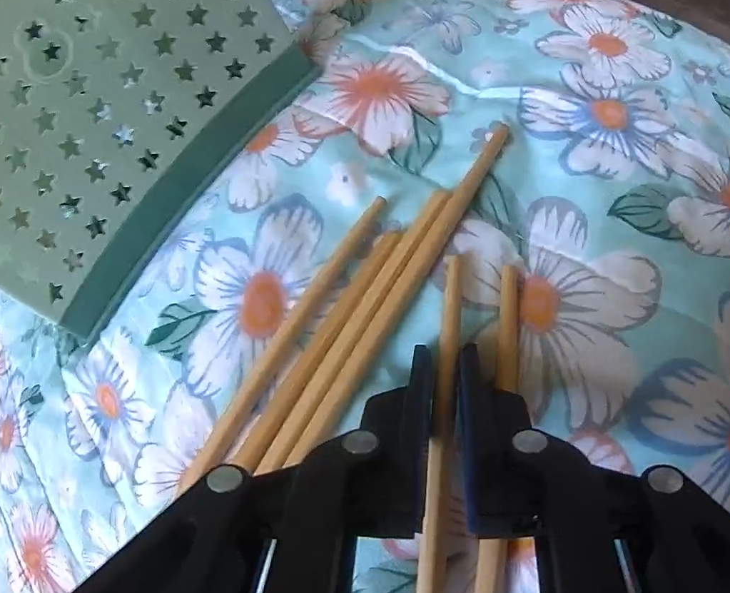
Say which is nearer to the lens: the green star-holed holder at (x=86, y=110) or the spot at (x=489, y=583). spot at (x=489, y=583)
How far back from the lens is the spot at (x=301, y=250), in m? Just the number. 0.146
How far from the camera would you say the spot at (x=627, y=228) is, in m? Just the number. 0.114
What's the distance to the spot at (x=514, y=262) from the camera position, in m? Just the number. 0.122
